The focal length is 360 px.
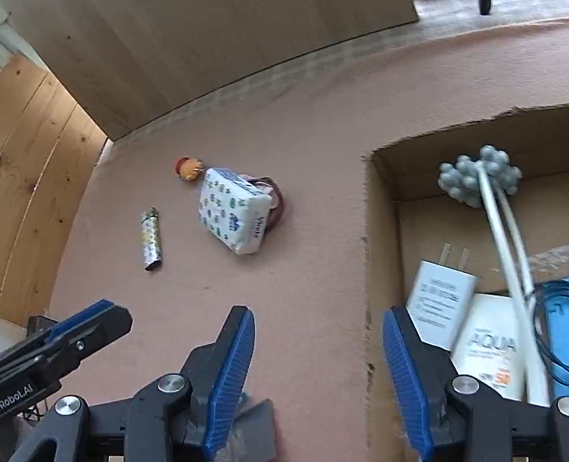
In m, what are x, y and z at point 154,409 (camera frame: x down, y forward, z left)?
(0.038, 0.067, 0.029)

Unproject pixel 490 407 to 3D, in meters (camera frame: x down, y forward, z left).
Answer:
(0.038, 0.061, -0.043)

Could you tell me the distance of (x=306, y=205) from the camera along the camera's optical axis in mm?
309

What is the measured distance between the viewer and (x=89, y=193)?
566 millimetres

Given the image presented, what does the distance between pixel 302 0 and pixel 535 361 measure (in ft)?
1.366

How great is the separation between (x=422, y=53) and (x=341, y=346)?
0.957 feet

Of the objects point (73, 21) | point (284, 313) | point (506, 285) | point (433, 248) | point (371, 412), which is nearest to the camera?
point (371, 412)

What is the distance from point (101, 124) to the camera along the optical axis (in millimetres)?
575

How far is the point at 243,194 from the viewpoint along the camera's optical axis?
0.288 metres

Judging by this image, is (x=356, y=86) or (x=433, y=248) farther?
(x=356, y=86)

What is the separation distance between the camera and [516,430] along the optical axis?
57 mm

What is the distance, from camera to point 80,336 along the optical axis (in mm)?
176

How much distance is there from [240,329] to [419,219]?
183 mm

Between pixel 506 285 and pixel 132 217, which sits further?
pixel 132 217

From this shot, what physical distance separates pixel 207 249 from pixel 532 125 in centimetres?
29.6

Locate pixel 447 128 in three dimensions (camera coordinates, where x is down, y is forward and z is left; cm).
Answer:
(-6.2, 19.5, -9.8)

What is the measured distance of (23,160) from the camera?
500 millimetres

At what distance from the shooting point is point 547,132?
17.7 cm

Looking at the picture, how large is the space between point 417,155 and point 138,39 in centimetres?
42.7

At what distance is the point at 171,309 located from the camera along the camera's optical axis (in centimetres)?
33.9

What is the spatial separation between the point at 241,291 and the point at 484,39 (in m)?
0.342

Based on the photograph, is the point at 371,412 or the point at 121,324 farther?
the point at 121,324

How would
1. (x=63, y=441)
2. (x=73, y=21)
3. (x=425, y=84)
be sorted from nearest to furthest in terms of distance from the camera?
(x=63, y=441) < (x=425, y=84) < (x=73, y=21)
